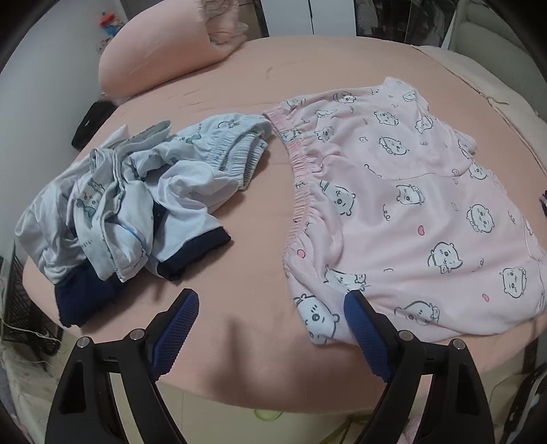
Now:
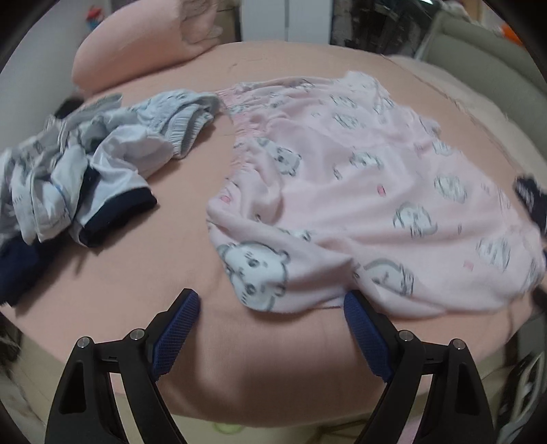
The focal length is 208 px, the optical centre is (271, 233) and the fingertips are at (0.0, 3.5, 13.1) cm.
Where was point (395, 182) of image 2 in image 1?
[433, 219]
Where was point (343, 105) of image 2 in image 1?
[387, 123]
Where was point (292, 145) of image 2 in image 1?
[347, 183]
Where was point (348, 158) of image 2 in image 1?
[396, 197]
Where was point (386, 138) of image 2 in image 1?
[427, 166]
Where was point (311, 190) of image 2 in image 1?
[366, 233]
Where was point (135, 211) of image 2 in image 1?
[212, 248]
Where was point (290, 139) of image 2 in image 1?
[345, 178]
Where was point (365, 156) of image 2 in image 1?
[409, 189]
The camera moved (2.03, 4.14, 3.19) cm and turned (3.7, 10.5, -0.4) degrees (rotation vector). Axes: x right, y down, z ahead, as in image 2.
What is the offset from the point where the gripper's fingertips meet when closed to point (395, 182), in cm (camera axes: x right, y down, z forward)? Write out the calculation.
Match in image 1: (433, 219)
Lens distortion: too large to triangulate
Estimated depth ~ 14.9 cm
Right of the camera ~ 10.5 cm
Down from the camera ~ -4.3 cm
From the fingertips = (right, down, depth) - fingertips = (10.5, -4.3, 14.9) - (0.0, 3.5, 13.1) = (10.5, -7.8, 1.8) cm
Between the fingers? no
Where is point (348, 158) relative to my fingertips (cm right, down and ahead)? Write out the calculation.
Match in image 1: (396, 197)
Lens distortion: large, but it mostly cancels out here
With the camera's turn undone = (396, 197) rotated by (-3.7, -10.5, 0.4) degrees = (348, 214)
Disparity in y = 214 - 158 = 56 px
Pixels from centre = 214 - 233 = -19 px
Depth = (focal length * move down - pixels from centre * move ahead) / disparity = (208 * 4.14 - (-19) * 3.19) / 56 = (861.12 - (-60.61)) / 56 = 921.73 / 56 = 16.5 cm
Right of the camera ~ 6.8 cm
Down from the camera ~ -6.5 cm
From the fingertips = (right, down, depth) - fingertips = (6.8, -6.5, 16.5) - (0.0, 3.5, 13.1) = (6.8, -10.0, 3.4) cm
Between the fingers? no
